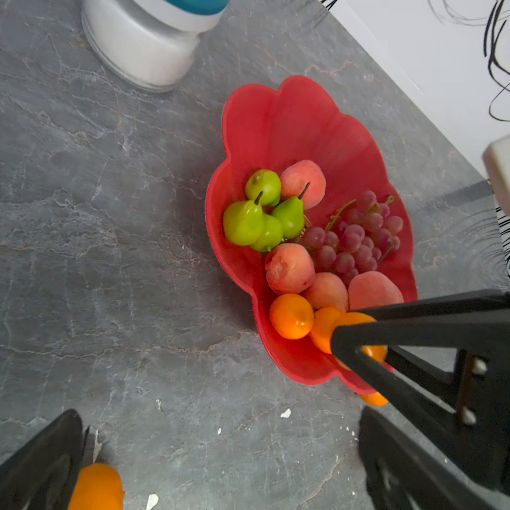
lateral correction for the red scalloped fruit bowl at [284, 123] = right
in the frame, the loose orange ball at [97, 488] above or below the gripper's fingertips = below
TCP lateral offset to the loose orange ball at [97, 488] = left by 2 inches
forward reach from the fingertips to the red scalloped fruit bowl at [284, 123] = 9 inches
